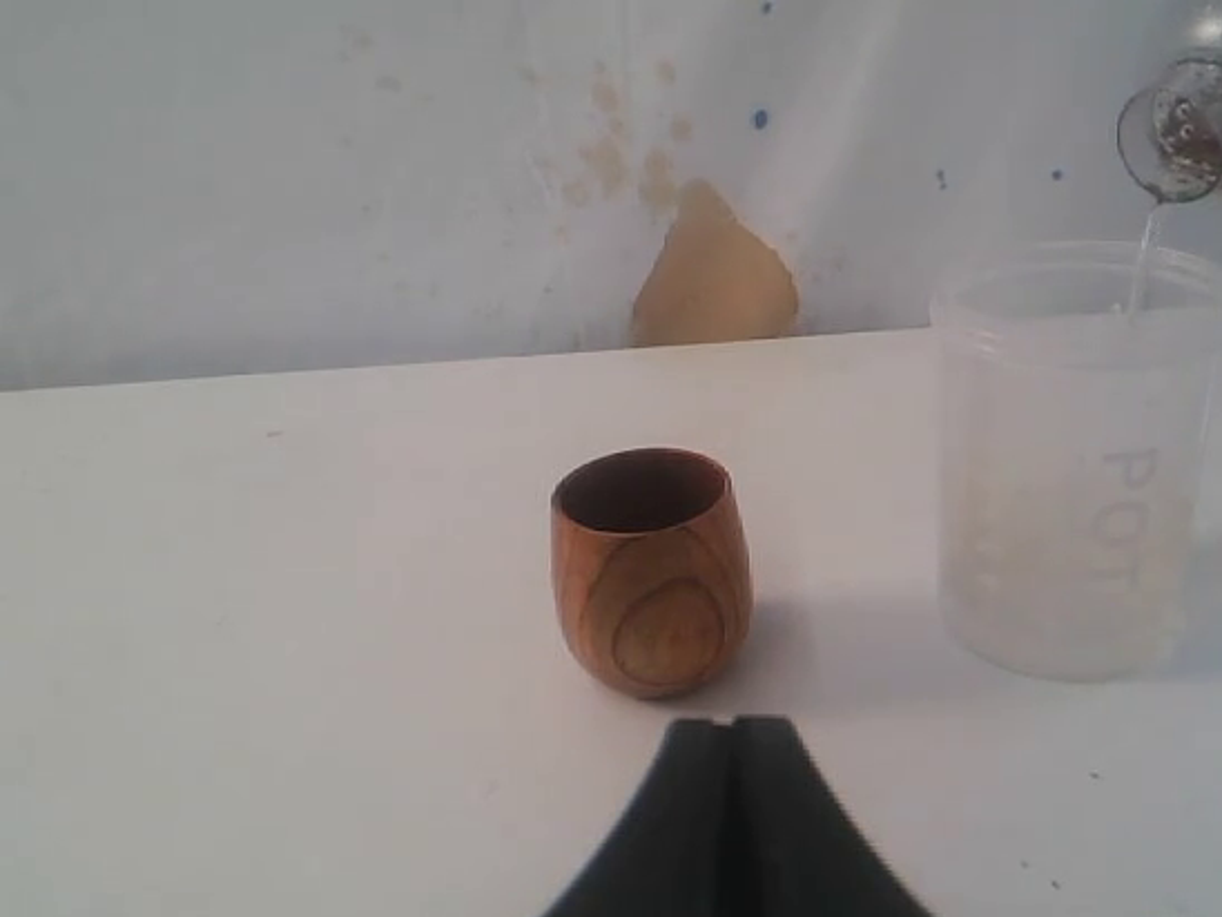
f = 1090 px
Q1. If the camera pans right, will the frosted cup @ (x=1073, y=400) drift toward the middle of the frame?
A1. yes

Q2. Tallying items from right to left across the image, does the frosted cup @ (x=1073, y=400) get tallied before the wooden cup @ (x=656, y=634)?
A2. yes

